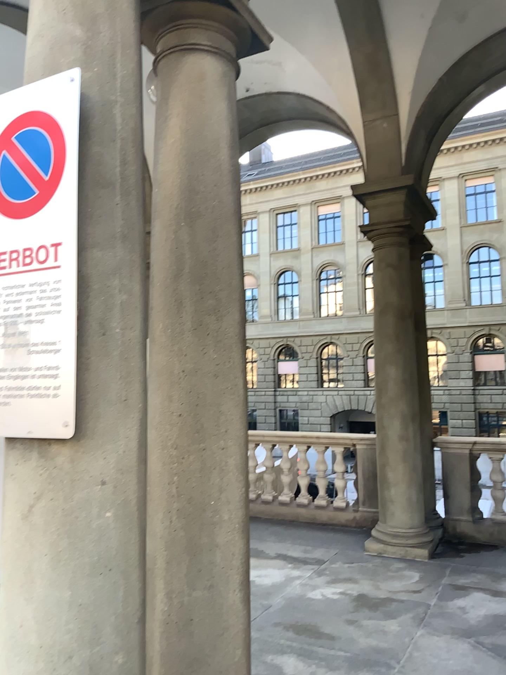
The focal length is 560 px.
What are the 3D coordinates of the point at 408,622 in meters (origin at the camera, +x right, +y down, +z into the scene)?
(1.01, 1.89, 3.62)

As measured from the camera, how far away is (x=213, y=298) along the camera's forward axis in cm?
222

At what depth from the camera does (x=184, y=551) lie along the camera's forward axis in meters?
2.09

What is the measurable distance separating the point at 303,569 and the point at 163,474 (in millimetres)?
3084

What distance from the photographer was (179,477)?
82.2 inches

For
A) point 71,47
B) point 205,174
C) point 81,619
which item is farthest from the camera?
point 205,174

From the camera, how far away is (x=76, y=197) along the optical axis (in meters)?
1.55

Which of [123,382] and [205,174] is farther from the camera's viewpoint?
[205,174]

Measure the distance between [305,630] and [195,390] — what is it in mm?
2225

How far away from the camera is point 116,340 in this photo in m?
1.66

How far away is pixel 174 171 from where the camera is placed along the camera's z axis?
223 cm

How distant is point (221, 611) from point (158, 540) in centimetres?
39

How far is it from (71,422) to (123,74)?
1.08 m

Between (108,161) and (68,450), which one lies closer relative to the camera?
(68,450)

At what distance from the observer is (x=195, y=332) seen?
2166 millimetres

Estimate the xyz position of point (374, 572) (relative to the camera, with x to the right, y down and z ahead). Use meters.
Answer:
(1.00, 1.98, 4.57)

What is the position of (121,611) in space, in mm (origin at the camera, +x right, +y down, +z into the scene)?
(-367, 790, 1571)

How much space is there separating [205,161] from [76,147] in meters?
0.78

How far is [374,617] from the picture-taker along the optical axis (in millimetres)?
3697

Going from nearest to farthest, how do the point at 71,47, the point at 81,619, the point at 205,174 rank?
the point at 81,619
the point at 71,47
the point at 205,174

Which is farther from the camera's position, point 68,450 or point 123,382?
point 123,382

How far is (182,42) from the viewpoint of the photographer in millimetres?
2320

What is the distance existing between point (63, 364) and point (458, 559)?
4608mm
